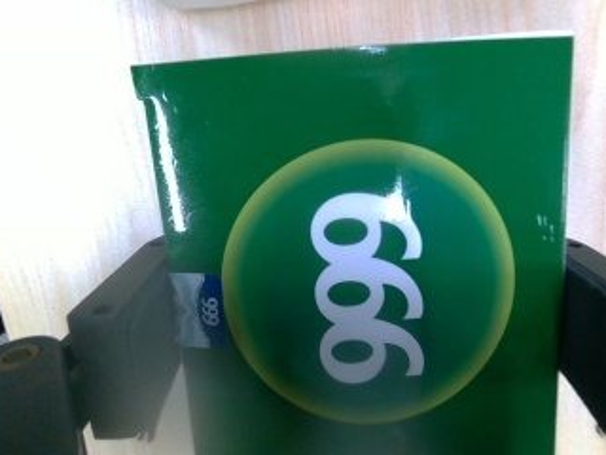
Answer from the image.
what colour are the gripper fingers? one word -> Black
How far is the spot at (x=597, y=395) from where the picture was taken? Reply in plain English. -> I'd estimate 6.9 centimeters.
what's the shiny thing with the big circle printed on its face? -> It's a green box with 999 printed on it.
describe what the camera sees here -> A glossy green box marked with a large 999 in a circle sits between dark gripper fingers, above a light wood-grain surface.
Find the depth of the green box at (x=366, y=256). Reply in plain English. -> Depth: 7.3 centimeters.
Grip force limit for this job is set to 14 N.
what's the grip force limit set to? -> 14 N
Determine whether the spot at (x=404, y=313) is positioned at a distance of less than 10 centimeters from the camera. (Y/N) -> Y
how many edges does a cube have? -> 12 edges
